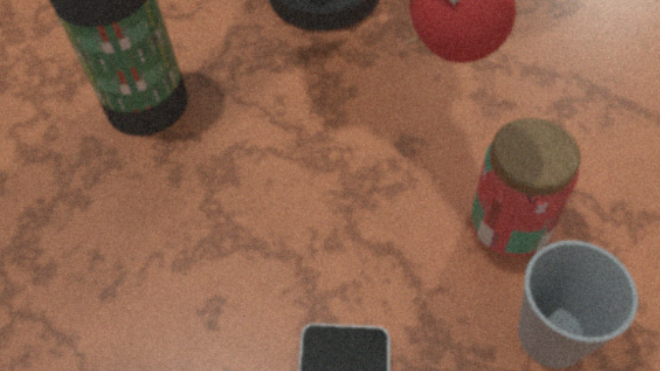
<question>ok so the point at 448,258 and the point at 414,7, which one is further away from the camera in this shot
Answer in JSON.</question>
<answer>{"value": "point at 448,258"}</answer>
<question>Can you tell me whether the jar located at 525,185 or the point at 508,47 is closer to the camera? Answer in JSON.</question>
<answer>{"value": "jar located at 525,185"}</answer>
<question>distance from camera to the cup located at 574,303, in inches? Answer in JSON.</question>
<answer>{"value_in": 22.4}</answer>
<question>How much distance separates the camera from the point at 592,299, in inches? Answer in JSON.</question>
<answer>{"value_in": 21.6}</answer>
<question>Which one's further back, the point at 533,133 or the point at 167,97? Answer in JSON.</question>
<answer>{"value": "point at 167,97"}</answer>
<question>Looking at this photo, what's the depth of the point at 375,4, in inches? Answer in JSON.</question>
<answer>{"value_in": 30.7}</answer>
